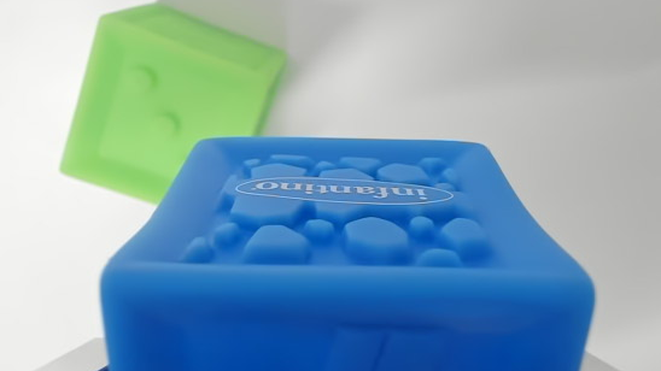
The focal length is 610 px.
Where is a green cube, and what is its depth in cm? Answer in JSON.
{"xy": [173, 81], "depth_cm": 19.1}
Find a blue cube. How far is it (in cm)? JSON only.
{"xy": [311, 284], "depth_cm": 7.1}
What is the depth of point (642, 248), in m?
0.259
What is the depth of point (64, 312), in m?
0.271
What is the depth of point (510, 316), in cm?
7.3
